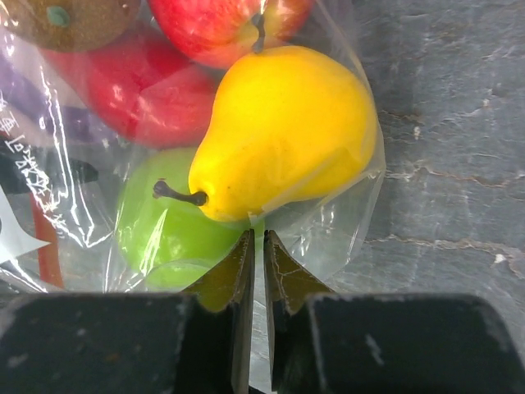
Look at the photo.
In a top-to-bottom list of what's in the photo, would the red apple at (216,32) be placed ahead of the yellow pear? Yes
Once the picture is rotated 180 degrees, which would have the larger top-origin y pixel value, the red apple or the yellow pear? The red apple
